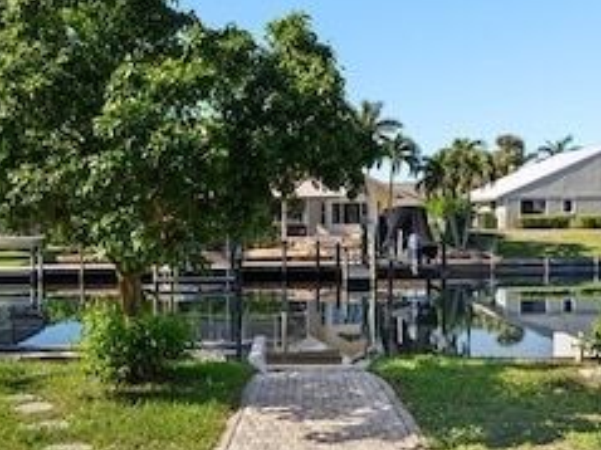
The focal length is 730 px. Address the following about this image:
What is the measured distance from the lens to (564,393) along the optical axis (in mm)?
8267

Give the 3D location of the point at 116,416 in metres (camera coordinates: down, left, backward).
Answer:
(1.88, 1.82, -7.09)

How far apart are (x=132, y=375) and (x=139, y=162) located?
2822mm

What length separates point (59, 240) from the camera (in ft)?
25.8

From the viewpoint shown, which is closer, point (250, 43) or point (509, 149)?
point (250, 43)

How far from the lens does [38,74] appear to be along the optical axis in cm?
695

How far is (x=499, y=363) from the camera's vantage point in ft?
33.4

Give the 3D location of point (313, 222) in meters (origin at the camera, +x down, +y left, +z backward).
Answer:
(-0.15, -0.62, -40.73)

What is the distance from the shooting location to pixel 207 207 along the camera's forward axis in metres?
7.30

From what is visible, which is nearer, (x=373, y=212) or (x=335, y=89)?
(x=335, y=89)

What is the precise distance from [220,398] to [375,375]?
7.80ft

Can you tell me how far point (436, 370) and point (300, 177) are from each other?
11.3 feet

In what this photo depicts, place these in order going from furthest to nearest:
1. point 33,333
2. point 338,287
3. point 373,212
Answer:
point 373,212 → point 338,287 → point 33,333

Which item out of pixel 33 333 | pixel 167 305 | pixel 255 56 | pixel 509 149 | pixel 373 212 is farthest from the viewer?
pixel 509 149

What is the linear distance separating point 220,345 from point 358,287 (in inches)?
580

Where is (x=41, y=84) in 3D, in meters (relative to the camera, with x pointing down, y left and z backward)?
(-1.33, 2.46, -6.84)

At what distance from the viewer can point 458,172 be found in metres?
49.7

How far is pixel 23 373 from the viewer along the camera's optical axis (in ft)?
29.9

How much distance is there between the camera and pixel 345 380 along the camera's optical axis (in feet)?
29.6

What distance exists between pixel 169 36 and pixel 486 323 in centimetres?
1209

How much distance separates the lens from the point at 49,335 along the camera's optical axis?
12.8 metres

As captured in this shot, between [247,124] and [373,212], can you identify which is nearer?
[247,124]

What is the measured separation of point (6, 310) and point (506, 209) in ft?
112
